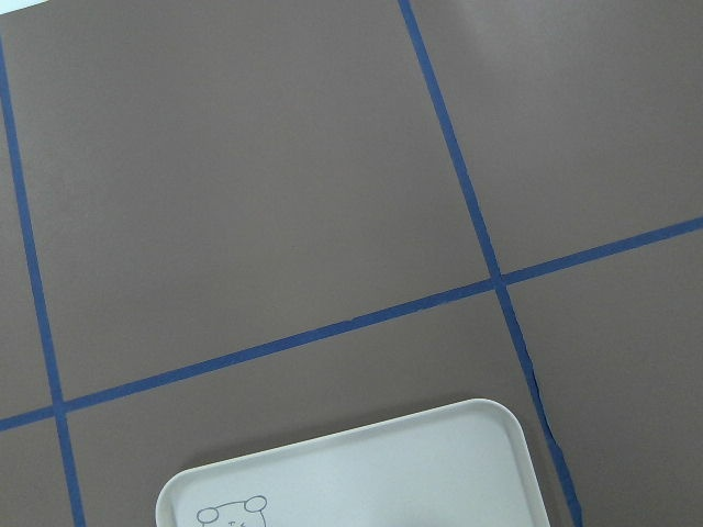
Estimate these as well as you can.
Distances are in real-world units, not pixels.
As the crow flies, point (289,113) to point (300,346) is 217 mm.
Seen from the camera, point (43,492) lies at a depth of 439 mm.
Point (55,75) has a depth from the camera of 504 mm.
Point (10,130) lies at roughly 498 mm from the camera.
As far as I can tell, point (506,71) is 473 mm from the camera.
The camera is separated from point (533,168) by 457 mm.
